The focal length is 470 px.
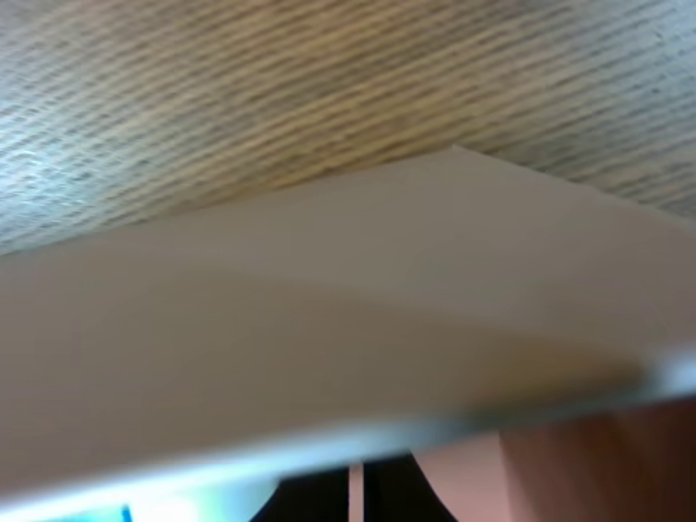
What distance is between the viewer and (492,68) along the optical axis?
10.3 centimetres

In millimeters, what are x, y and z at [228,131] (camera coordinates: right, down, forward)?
(-27, -29, 106)

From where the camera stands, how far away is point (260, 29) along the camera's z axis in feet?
0.328

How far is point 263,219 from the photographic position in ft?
0.317

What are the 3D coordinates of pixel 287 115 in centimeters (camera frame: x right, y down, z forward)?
(-1.3, -3.2, 10.5)

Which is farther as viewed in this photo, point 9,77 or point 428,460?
point 428,460

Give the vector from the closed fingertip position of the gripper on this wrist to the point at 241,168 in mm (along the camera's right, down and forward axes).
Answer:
(-26, -55, 14)

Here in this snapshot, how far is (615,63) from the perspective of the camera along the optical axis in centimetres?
10.3

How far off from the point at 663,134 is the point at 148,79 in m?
0.118

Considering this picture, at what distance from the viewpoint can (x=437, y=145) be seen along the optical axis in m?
0.107

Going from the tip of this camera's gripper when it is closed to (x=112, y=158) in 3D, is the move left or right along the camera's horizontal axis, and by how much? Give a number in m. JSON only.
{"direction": "left", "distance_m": 0.055}

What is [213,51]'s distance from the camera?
10.1 centimetres

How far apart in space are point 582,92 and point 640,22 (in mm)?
18

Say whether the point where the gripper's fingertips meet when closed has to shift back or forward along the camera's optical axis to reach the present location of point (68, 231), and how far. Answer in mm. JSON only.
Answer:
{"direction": "forward", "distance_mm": 18}

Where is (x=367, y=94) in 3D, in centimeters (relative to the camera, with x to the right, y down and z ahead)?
(0.4, -3.7, 10.4)

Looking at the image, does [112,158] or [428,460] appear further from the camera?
[428,460]

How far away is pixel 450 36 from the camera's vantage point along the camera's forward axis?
0.101 meters

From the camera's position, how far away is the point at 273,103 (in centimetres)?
10.5

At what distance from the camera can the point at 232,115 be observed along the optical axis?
105 millimetres

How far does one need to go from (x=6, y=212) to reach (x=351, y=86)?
0.086 m

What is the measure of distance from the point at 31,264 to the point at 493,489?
0.440 ft

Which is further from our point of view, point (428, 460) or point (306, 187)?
point (428, 460)

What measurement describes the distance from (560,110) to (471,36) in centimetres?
2.6

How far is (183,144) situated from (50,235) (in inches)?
1.58

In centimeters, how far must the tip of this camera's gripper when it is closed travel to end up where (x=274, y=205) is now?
5.0
